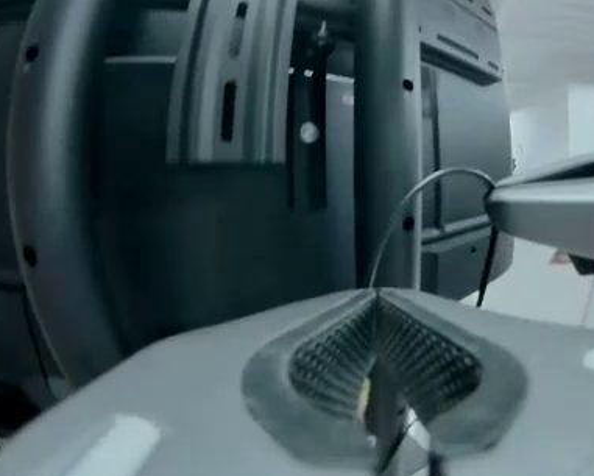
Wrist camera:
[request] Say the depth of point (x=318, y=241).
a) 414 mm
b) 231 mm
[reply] b)
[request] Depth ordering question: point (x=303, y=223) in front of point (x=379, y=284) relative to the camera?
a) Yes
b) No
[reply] b)
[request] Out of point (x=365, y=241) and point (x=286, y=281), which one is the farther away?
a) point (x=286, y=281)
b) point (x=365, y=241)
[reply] a)
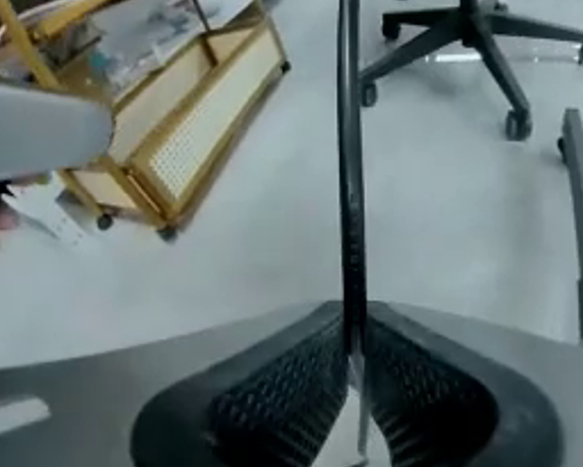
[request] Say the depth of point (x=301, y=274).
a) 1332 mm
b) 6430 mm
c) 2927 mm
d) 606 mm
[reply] d)
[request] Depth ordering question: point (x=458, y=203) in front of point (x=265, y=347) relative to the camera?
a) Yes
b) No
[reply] b)
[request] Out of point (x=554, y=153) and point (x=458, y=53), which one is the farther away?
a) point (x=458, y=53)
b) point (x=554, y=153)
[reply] a)
